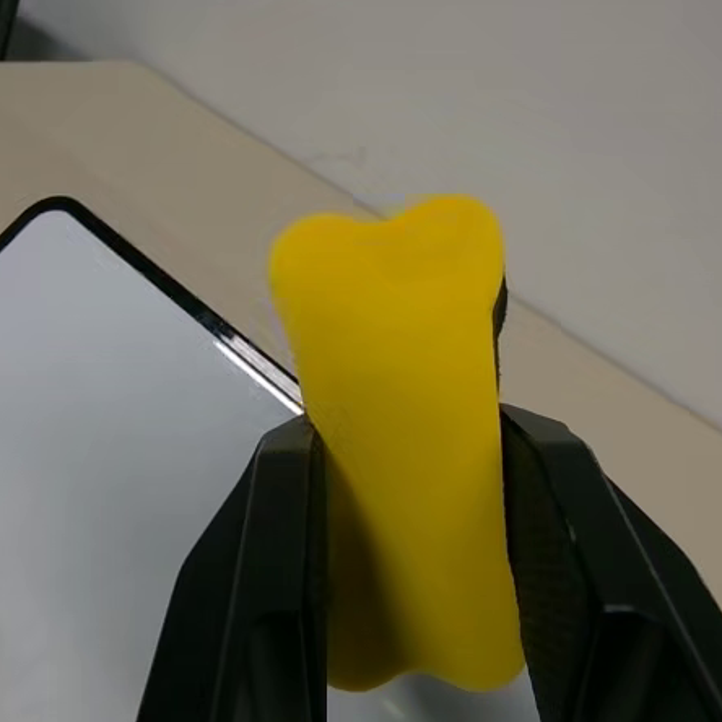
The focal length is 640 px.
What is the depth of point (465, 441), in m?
0.09
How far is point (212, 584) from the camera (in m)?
0.06
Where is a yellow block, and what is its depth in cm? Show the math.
Pixel: (404, 457)
Edges: (384, 219), (407, 672)
Size in pixels = √((407 − 384)² + (672 − 219)²) = 454 px
Actual size ≈ 6.6 cm
Depth = focal length × actual size ÷ size in pixels = 640 × 6.6 ÷ 454 = 9.3 cm
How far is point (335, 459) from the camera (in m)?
0.09
